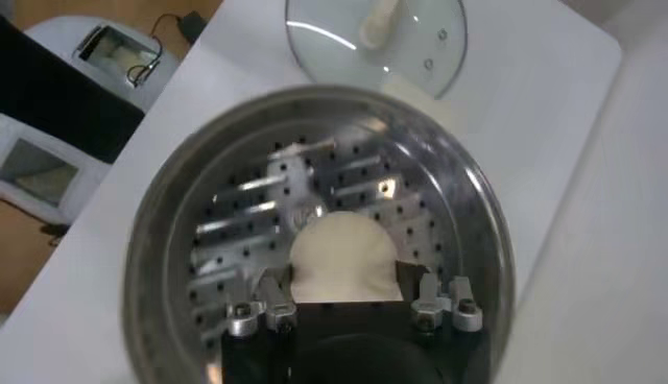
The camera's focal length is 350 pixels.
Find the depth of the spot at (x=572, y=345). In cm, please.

51 cm

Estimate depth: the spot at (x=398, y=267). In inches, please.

9 in

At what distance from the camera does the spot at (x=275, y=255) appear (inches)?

13 in

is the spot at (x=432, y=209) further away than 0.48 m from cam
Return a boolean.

False

